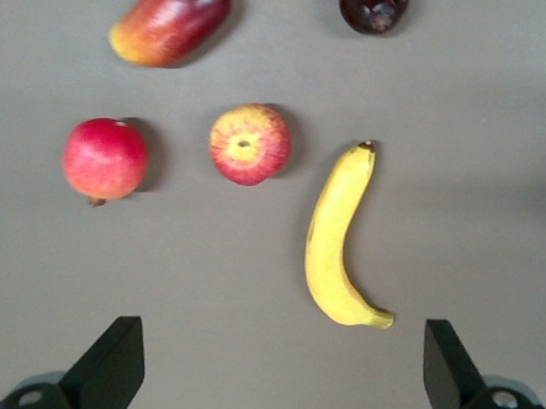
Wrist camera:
Input: Suppose this picture is shown in a mirrored, selfie-style preview. Does the apple at column 250, row 136 appear on the left or right side of the banana at column 332, row 290?
Output: right
Input: Putting the banana at column 332, row 290 into the spot the apple at column 250, row 136 currently occupies means moving it which way in the image, right or left?
Output: left
